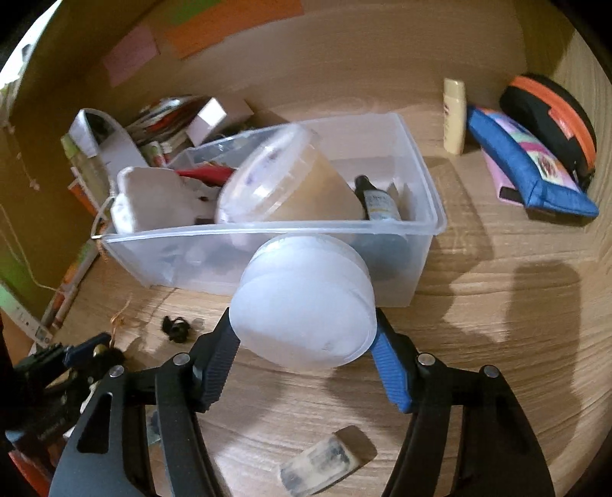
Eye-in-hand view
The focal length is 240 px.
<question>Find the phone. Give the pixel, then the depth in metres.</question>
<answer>I don't see any phone in this image.</answer>
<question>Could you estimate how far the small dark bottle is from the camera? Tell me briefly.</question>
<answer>Roughly 0.149 m.</answer>
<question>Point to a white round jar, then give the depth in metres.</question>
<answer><306, 302>, 0.088 m</answer>
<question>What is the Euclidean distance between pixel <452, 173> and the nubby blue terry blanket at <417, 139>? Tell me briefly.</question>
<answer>I can't spot any nubby blue terry blanket.</answer>
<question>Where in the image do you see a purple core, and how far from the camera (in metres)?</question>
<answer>This photo doesn't show any purple core.</answer>
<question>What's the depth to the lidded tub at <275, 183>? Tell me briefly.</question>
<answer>I'd say 0.103 m.</answer>
